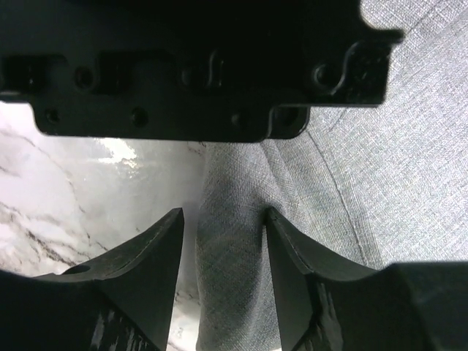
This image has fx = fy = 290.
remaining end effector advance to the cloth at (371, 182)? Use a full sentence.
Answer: Counting only the direction the gripper points, the cloth at (371, 182) is ahead of the jaw tips by 2.3 cm.
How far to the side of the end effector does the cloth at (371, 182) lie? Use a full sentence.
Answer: Lining my fingers up with the cloth at (371, 182) takes a sideways move of 8.5 cm to the right.
